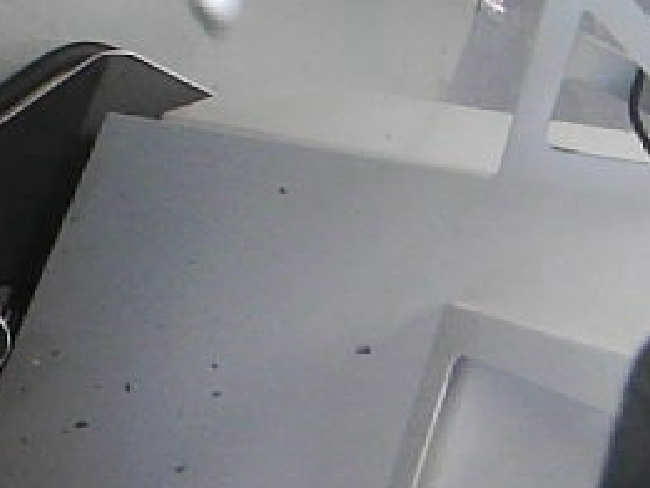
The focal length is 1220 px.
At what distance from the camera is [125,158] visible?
2.760 ft

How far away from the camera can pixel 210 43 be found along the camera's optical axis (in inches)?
44.41

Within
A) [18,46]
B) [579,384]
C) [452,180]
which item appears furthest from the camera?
[18,46]

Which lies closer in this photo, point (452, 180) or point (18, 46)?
point (452, 180)

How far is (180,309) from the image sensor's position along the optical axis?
726 mm

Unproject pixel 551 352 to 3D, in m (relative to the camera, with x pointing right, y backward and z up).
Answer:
(0.079, -0.445, -0.038)

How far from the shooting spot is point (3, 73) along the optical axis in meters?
1.016

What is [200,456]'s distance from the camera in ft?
2.167

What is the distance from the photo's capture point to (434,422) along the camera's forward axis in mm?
559

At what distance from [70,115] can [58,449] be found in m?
0.292

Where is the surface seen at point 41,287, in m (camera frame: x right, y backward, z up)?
(-0.199, -0.843, -0.031)

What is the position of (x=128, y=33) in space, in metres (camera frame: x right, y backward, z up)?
(-0.177, -1.082, 0.190)

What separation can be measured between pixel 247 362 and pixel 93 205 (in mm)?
233

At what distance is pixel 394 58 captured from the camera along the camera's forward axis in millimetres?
1238

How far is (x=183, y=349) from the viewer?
708mm

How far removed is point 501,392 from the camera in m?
0.538

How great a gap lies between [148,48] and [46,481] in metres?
0.478

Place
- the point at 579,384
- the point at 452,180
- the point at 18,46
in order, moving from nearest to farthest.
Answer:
1. the point at 579,384
2. the point at 452,180
3. the point at 18,46

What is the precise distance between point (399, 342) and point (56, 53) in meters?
0.530

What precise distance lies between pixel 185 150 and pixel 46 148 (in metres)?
0.175

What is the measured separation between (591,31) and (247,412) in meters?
0.268

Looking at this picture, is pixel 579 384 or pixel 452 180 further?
pixel 452 180
